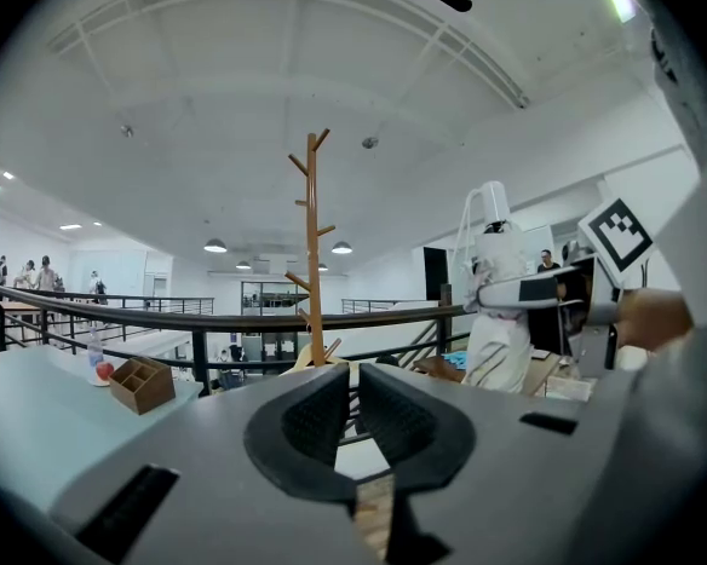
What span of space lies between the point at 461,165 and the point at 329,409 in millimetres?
3884

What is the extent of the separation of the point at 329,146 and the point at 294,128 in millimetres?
653

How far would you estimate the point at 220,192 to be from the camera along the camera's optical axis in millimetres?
3175

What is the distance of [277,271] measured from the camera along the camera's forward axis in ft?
20.765

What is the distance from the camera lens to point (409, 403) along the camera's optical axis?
0.214ft

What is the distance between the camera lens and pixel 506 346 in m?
0.140

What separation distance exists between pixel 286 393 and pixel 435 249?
5110 mm

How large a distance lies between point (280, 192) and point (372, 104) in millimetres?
2590

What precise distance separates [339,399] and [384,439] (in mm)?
33

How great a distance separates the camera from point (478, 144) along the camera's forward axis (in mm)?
2266

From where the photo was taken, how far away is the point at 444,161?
2973mm

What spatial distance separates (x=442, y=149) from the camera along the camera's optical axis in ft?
8.981

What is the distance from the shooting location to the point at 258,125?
6.665 ft

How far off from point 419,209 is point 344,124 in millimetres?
2301

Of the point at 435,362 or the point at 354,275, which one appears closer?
the point at 435,362

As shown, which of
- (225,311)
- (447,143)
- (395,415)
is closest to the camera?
(395,415)

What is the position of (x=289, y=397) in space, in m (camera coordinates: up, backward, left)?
(-0.046, -0.065, 0.025)

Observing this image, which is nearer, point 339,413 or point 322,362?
point 339,413

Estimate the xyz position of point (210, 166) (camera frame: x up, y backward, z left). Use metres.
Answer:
(2.124, -2.478, 2.650)

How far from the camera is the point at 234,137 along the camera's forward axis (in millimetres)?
2109

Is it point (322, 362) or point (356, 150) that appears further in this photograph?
point (356, 150)

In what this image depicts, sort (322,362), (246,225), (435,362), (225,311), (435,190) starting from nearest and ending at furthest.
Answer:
(322,362), (435,362), (435,190), (246,225), (225,311)

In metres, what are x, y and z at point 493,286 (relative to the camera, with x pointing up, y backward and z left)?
(-0.005, -0.158, -0.140)
